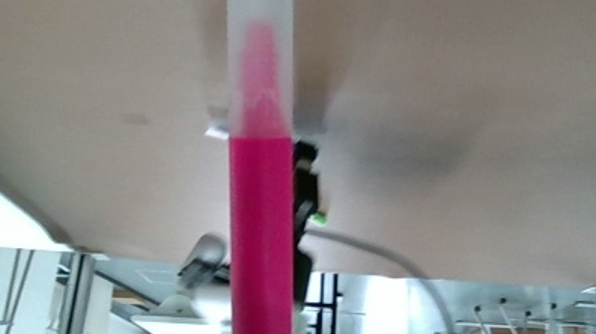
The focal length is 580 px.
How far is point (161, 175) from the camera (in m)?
0.801
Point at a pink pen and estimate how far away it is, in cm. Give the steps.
Position in the image: (258, 0)
Edges: (232, 248), (292, 248)
Size in the image = 292 − 232 = 60 px
Real size ≈ 1.5 cm
Distance = focal length × real size / size in the image = 580 × 1.5 / 60 = 14.5 cm
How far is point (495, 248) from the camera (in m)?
1.036
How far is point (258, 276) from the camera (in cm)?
14.3
